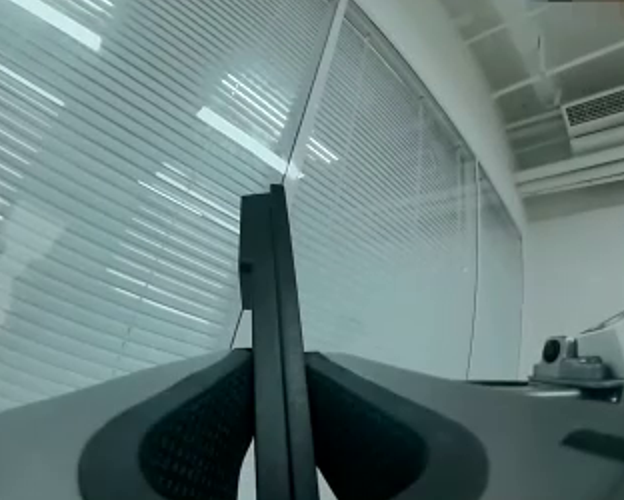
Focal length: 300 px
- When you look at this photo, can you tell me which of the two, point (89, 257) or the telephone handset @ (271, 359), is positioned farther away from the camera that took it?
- point (89, 257)
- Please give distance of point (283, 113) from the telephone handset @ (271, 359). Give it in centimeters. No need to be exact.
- about 63 cm
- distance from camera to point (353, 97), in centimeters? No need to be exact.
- about 81 cm
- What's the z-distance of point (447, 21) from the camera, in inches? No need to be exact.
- about 63 in
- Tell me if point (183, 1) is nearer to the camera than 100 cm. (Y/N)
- Y
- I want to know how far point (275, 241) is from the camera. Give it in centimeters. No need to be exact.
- about 12 cm
